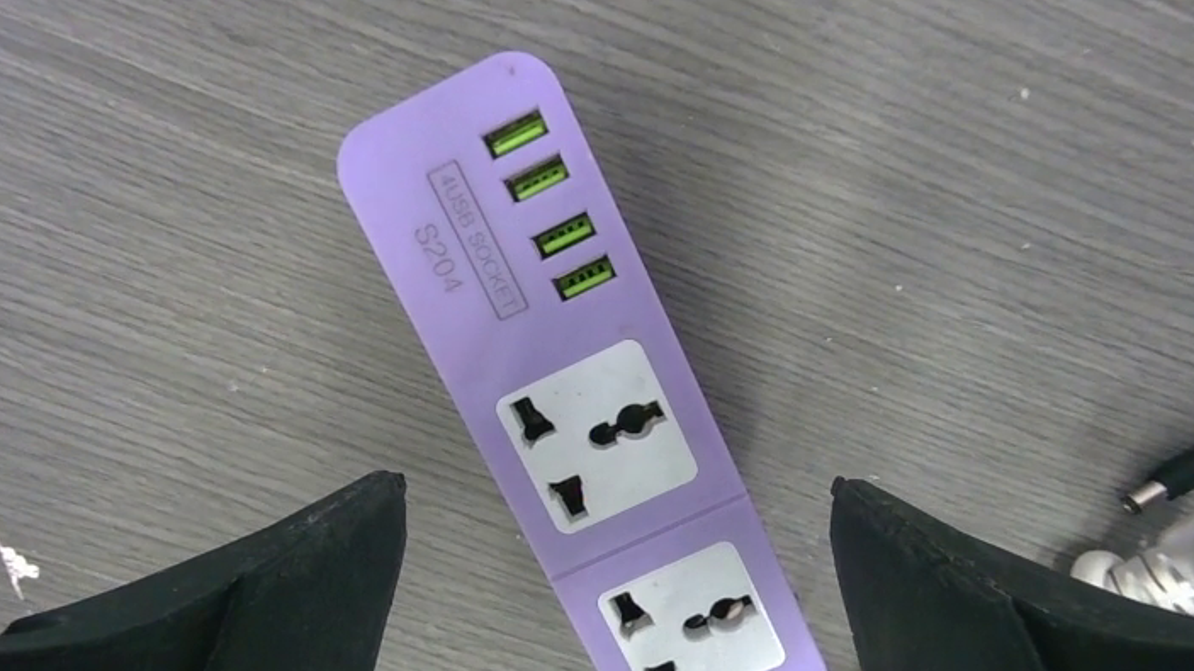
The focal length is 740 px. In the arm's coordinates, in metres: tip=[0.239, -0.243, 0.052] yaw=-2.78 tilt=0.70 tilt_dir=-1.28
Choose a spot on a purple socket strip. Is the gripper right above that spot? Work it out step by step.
Purple socket strip: pixel (471, 180)
Spot straight below the gripper: (614, 484)
Gap right in the picture ≈ -0.028 m
Gap up in the picture ≈ 0.063 m
Picture right, in the arm's axes = (cos(yaw), sin(yaw)) = (cos(-2.78), sin(-2.78)) = (-0.935, -0.354)
Picture up, in the arm's axes = (-sin(yaw), cos(yaw)) = (0.354, -0.935)
Move = gap right × picture right + gap up × picture up = -0.028 × (-0.935, -0.354) + 0.063 × (0.354, -0.935) = (0.048, -0.049) m
Goal = tip + move = (0.239, -0.243) + (0.048, -0.049) = (0.287, -0.292) m
Length of the move = √(0.048² + (-0.049)²) = 0.069 m
Lined up (within 0.02 m)? 0.069 ≥ 0.02, so no
